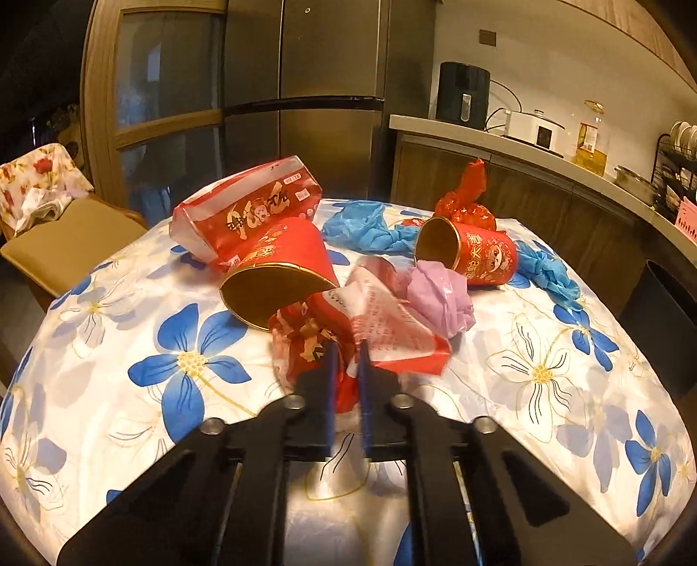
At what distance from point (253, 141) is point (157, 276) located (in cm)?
90.1

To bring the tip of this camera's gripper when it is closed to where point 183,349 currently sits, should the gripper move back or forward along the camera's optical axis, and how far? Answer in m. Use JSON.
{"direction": "forward", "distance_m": 0.025}

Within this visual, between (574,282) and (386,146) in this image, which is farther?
(386,146)

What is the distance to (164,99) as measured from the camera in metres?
0.69

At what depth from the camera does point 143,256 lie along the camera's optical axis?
0.822ft

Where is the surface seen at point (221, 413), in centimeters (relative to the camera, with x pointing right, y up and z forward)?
(-6.9, -7.1, 12.4)

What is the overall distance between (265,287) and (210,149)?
118.1 cm

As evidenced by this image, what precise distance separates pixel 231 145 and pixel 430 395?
47.20 inches

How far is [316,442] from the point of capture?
0.07 metres

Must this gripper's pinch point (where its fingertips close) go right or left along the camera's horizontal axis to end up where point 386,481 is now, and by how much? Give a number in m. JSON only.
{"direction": "right", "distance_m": 0.020}

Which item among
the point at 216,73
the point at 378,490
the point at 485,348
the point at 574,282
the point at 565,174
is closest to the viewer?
the point at 378,490

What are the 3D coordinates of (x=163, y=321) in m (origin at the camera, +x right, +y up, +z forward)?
(-0.142, -0.028, 0.172)

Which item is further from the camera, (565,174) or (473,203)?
(565,174)

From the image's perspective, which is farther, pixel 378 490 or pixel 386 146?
pixel 386 146

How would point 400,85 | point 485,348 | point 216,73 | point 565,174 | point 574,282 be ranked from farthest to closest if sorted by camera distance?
point 216,73
point 400,85
point 565,174
point 574,282
point 485,348

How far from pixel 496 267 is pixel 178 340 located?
0.26 meters

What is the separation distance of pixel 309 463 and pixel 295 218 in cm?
18.3

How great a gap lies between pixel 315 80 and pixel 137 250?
0.74 meters

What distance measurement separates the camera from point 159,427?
106 millimetres

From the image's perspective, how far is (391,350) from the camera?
126 millimetres

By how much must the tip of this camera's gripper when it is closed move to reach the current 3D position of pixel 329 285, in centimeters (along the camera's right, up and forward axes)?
(-1.0, 3.5, 3.8)

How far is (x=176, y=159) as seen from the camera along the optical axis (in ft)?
2.87

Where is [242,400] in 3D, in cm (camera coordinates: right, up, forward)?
(-5.9, -6.5, 13.4)

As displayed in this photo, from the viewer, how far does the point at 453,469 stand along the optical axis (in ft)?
0.16

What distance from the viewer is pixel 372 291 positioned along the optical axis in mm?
125

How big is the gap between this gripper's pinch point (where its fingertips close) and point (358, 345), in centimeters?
1.9

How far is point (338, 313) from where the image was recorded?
0.12 meters
